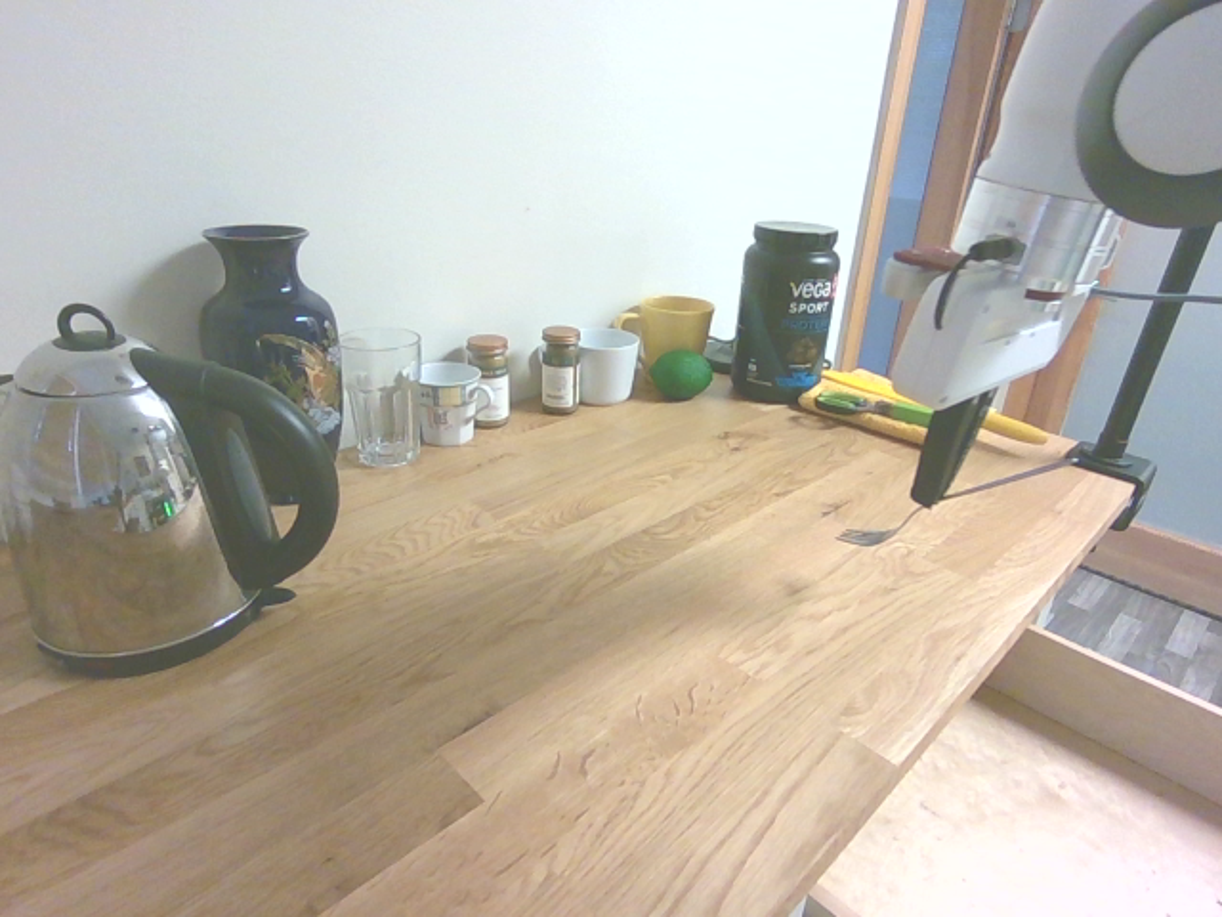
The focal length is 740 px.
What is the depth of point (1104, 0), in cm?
38.9
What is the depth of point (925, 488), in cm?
55.1
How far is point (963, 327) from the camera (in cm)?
42.3
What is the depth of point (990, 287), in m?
0.422
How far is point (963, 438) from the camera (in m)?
0.524
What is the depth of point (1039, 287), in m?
0.458
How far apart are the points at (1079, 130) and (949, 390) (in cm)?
15.0
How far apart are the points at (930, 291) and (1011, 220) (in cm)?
6.6
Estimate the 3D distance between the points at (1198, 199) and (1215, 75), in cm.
4.8
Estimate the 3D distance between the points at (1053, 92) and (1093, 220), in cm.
7.5
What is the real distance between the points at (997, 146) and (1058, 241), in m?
0.071
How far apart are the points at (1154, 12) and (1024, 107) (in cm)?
11.1
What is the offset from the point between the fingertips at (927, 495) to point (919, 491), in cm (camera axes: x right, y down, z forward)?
-0.8, -0.3, -0.4
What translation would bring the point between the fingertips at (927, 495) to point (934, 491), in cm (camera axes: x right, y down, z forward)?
0.0, -0.4, -1.4
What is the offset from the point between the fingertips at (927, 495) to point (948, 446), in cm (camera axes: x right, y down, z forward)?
0.0, -3.7, -3.6
